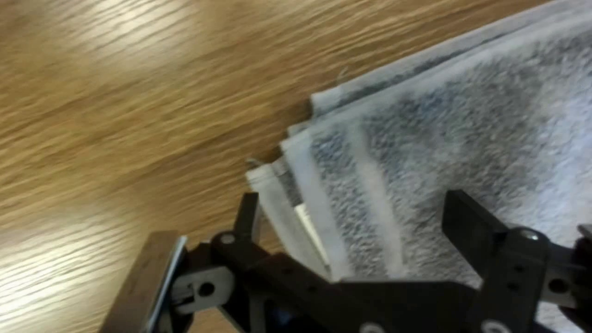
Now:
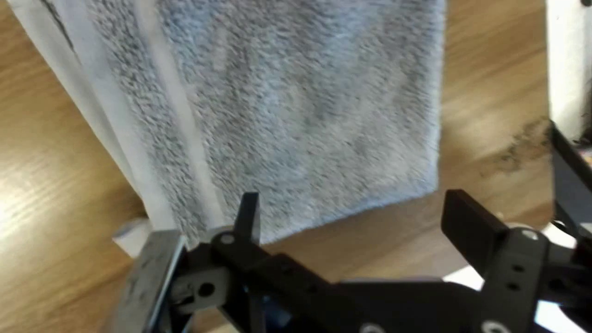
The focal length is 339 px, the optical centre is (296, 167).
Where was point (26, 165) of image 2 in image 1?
hidden
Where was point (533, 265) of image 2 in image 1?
on the gripper
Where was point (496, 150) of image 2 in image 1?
out of view
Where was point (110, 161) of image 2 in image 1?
hidden
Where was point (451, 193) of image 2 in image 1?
on the gripper
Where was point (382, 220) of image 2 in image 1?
out of view
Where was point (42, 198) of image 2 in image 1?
hidden
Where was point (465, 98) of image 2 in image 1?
out of view
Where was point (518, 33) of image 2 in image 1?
out of view
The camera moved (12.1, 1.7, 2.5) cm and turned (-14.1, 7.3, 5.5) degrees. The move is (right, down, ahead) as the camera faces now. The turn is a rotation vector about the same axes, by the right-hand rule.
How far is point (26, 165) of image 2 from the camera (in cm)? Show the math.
Same point in image 1: hidden, so can't triangulate
Estimated depth ≈ 17.7 cm
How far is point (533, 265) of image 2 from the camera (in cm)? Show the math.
Same point in image 1: it moves with the camera, so can't triangulate
Estimated depth ≈ 9.3 cm
